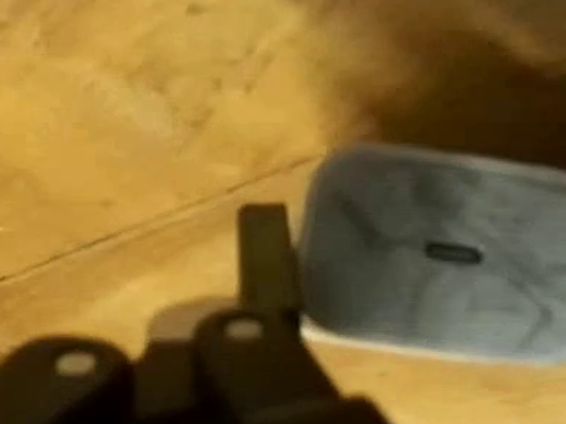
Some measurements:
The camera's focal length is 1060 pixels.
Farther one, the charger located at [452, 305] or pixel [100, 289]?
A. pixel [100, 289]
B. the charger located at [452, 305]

A.

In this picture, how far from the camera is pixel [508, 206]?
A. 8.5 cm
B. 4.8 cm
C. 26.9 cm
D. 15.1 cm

D.

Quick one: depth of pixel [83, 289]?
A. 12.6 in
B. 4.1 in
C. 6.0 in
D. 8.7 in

A.

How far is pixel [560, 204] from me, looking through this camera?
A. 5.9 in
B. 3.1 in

A.

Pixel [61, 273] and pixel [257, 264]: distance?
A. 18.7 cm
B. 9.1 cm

A.

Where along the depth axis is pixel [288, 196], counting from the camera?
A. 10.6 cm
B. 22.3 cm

B.

